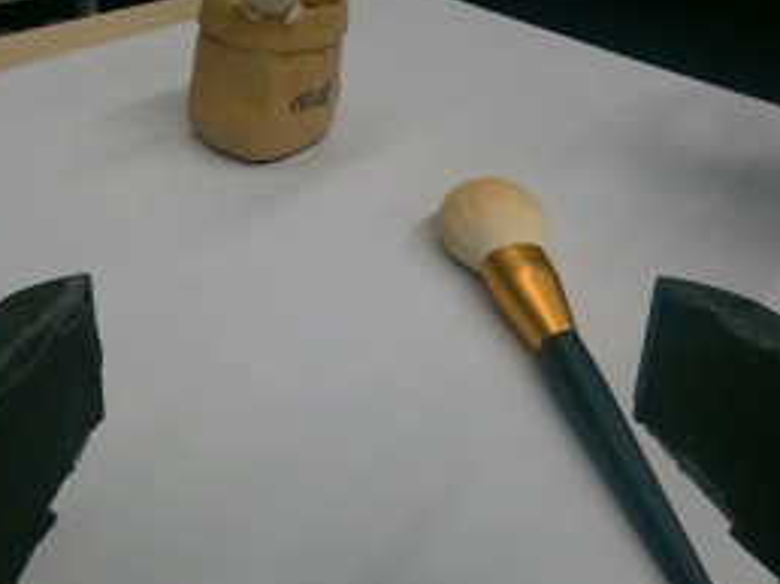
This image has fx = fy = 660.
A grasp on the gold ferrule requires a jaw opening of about 26 mm.
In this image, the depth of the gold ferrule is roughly 264 mm.
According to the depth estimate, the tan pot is 316 mm from the camera.
